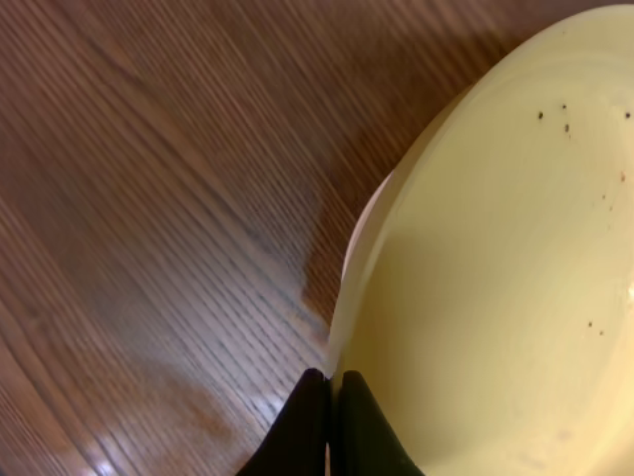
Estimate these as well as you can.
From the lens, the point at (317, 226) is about 0.234 m away.
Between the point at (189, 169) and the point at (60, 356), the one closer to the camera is the point at (189, 169).
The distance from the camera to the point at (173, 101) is 0.241 m.
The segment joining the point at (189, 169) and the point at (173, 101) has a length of 0.039 m.
